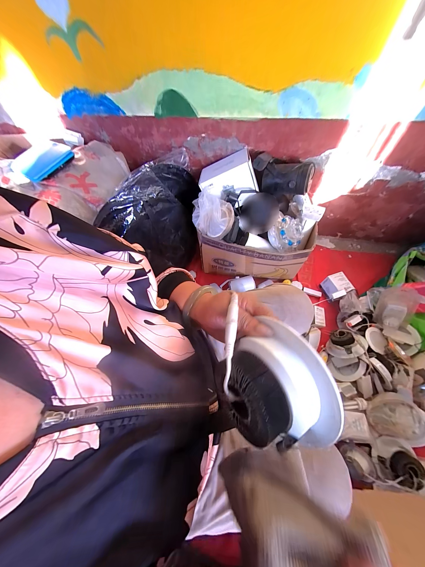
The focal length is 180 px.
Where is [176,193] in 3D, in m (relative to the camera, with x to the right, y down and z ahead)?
(-0.156, -0.395, 0.812)

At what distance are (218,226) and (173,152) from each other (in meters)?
0.371

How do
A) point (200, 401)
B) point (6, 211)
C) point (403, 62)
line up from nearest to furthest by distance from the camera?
point (6, 211) → point (200, 401) → point (403, 62)

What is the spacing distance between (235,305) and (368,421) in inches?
30.00

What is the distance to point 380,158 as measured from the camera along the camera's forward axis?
0.627 m

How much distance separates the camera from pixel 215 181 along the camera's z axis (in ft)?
2.203

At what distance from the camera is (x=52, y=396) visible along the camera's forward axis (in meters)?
0.132

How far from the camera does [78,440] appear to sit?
0.138 m

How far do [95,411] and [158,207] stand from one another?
738mm

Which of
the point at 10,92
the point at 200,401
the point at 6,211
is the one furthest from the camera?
the point at 10,92

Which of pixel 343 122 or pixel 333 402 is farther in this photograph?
pixel 343 122

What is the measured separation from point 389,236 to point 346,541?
1.206m

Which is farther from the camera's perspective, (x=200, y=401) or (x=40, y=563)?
(x=200, y=401)

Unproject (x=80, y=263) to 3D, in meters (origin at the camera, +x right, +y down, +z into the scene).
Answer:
(-0.118, -0.018, 0.165)

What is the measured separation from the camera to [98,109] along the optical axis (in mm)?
724

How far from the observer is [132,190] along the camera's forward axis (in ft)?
2.251

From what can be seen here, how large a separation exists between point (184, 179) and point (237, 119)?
28.7 centimetres

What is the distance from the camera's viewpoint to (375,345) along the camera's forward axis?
717mm

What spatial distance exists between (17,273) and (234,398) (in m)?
0.222

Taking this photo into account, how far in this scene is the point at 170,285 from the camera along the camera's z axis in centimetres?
31.7

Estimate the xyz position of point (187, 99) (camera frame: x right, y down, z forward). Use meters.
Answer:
(-0.086, -0.625, 0.627)

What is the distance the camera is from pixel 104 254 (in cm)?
19.9

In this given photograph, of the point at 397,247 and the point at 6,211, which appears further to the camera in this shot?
the point at 397,247
